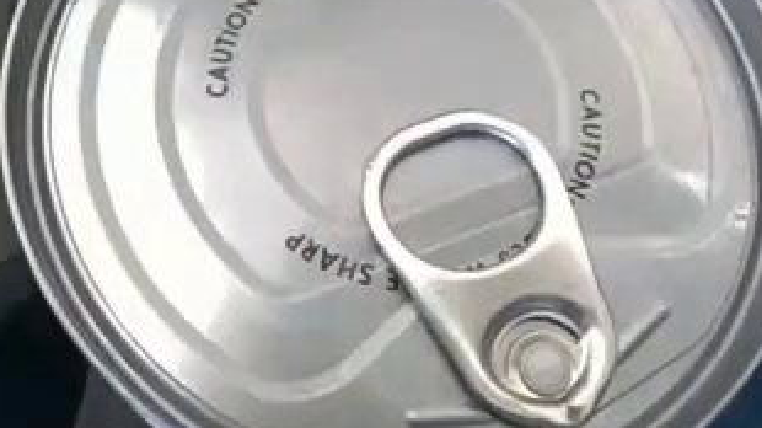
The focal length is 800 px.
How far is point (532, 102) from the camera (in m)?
0.084
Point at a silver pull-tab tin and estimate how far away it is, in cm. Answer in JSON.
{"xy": [406, 146], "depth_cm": 8.1}
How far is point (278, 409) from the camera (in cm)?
7.4
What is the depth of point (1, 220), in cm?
26.8
